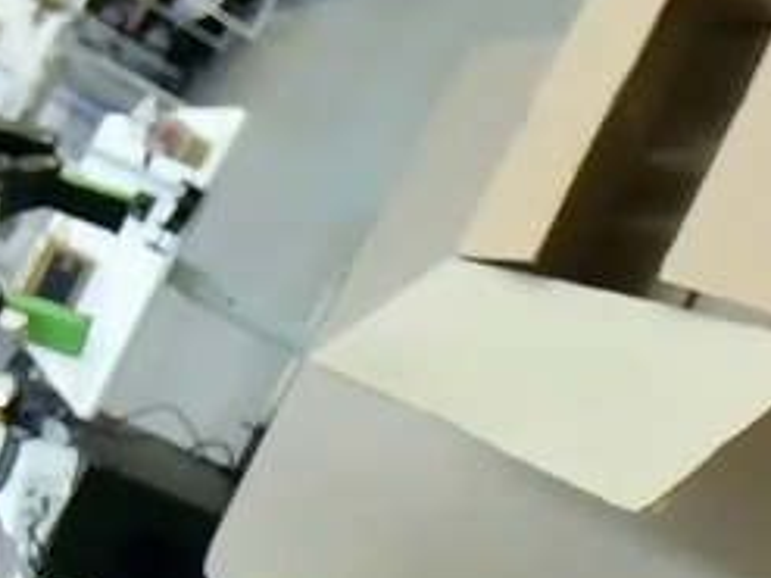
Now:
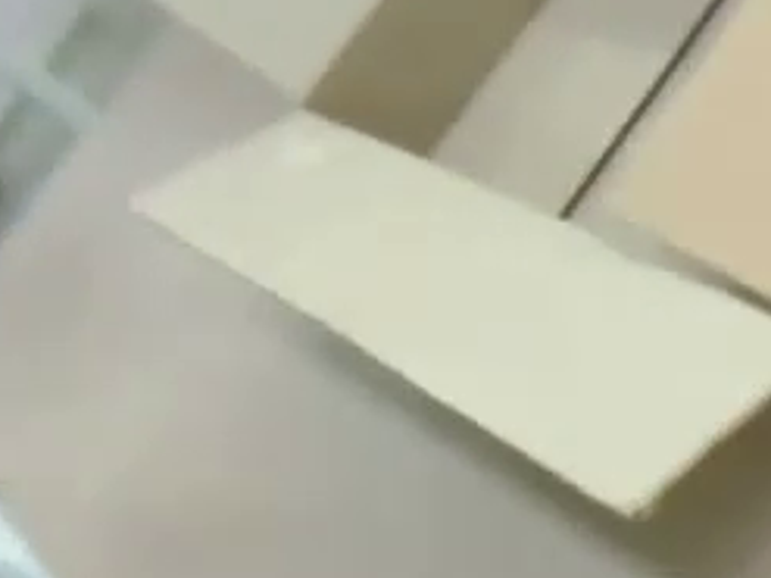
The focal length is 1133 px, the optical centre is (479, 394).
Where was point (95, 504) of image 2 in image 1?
out of view
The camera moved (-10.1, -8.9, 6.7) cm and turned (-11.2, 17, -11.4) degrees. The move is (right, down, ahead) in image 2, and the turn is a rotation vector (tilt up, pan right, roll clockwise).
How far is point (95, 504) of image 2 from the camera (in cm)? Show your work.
In image 1: out of view, so can't triangulate
Depth ≈ 72.8 cm
